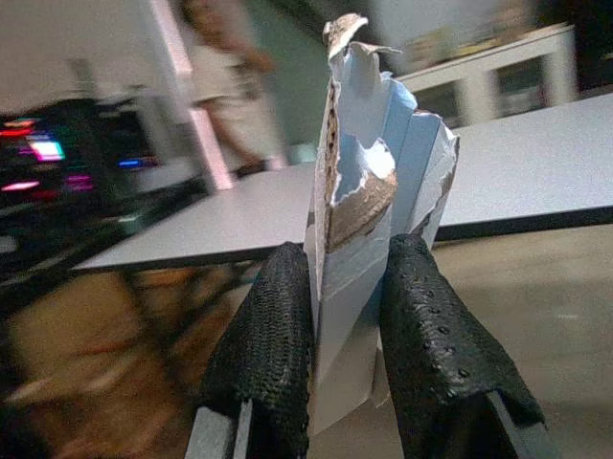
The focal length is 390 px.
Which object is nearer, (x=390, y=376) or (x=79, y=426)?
(x=390, y=376)

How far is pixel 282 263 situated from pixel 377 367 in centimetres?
3.9

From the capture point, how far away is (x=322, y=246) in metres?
0.07

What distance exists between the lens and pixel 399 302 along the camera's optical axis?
0.07 metres

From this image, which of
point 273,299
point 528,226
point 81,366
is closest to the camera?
point 273,299

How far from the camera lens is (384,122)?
0.10 m

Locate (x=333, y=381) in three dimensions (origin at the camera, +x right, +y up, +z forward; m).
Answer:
(0.006, -0.034, 0.087)

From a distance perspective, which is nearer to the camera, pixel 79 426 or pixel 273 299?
pixel 273 299

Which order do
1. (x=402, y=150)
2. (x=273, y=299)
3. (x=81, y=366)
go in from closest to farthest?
1. (x=273, y=299)
2. (x=402, y=150)
3. (x=81, y=366)

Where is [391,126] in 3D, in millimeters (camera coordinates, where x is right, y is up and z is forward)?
(21, 25, 97)

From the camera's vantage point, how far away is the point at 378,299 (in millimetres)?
79

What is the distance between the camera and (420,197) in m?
0.10

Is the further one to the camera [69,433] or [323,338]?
[69,433]

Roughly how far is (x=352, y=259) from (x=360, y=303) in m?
0.01

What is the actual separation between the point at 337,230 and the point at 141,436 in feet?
3.32

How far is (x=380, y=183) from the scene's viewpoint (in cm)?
6.9

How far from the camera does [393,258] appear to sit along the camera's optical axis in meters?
0.08

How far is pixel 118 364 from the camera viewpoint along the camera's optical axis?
0.88 metres

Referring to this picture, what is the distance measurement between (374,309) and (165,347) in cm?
90.5

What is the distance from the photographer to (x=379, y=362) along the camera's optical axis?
0.303ft

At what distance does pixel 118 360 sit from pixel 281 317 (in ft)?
3.23

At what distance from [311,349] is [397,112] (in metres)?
0.06

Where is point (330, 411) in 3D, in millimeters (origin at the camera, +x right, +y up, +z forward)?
(5, -44, 93)
